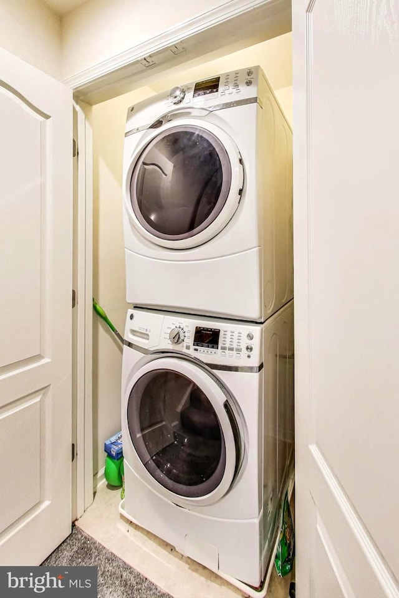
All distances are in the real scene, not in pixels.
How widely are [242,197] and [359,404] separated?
81 centimetres

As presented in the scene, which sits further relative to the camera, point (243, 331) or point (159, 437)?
point (159, 437)

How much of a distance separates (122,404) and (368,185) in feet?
4.24

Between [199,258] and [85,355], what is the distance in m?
0.85

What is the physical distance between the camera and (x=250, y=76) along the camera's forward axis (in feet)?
3.45

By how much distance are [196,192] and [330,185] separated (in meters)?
0.68

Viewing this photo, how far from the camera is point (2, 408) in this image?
42.9 inches

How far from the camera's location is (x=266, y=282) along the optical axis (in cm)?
112

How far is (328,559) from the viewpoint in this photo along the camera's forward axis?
1.90ft

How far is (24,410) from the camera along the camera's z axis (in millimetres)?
1165

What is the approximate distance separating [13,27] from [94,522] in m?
2.40

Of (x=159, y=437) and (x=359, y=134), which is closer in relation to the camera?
(x=359, y=134)

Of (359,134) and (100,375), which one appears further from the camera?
(100,375)

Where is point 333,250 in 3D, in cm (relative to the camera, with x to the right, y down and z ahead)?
(26, -10, 54)

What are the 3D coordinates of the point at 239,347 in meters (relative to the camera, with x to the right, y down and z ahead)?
(0.15, 0.19, 1.06)

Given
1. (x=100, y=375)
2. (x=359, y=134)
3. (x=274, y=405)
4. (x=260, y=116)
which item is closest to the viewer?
(x=359, y=134)

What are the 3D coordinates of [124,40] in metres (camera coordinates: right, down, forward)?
(-0.33, -1.13, 1.21)

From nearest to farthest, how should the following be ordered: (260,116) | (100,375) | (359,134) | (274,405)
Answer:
(359,134) → (260,116) → (274,405) → (100,375)

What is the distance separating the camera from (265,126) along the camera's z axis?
1.10 metres

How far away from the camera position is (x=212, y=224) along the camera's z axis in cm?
108

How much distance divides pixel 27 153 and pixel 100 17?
0.77 m

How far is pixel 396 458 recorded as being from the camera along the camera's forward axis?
14.4 inches

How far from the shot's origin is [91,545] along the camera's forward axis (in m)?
1.33
